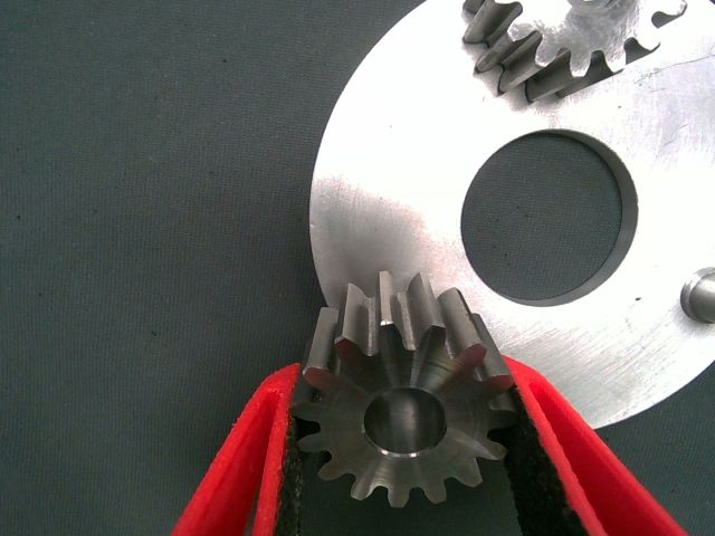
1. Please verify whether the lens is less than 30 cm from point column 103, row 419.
yes
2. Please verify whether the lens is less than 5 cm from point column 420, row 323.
no
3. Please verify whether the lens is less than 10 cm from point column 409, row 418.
yes
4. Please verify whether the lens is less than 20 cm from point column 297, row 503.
yes
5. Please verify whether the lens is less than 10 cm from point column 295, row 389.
yes
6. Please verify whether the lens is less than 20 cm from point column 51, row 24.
yes
